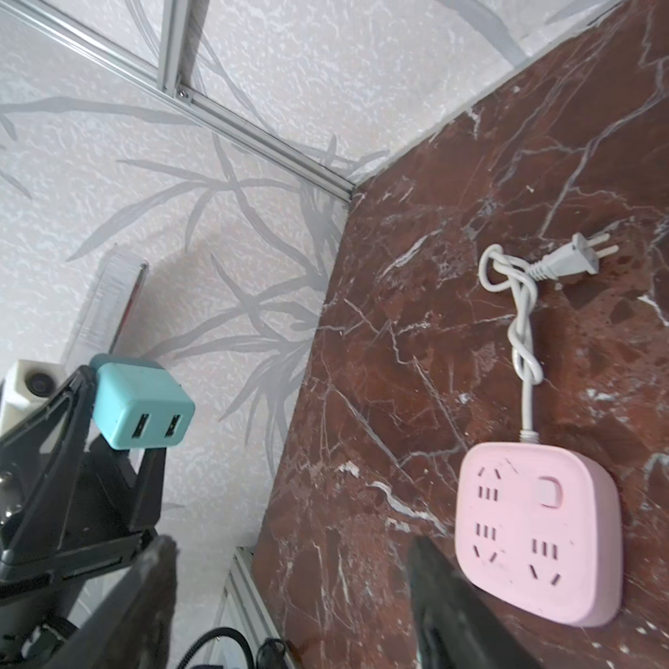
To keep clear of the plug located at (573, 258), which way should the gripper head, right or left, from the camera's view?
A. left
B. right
A. left
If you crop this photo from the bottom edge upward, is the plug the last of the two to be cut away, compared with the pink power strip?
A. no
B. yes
B. yes
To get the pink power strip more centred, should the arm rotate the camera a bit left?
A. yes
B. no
B. no
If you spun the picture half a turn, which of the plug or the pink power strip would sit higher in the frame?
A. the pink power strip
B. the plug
A. the pink power strip
